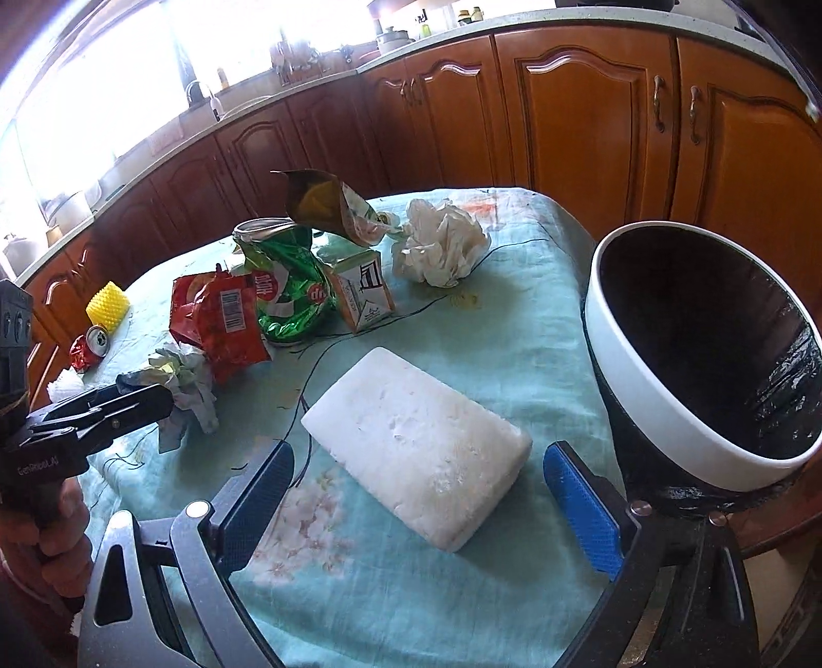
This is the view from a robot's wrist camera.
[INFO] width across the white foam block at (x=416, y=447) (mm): 47
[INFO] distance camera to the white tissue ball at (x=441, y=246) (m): 0.188
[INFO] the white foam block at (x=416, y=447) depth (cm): 10.1
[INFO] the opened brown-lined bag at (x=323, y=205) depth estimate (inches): 6.4
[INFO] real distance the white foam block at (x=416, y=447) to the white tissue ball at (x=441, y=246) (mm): 131
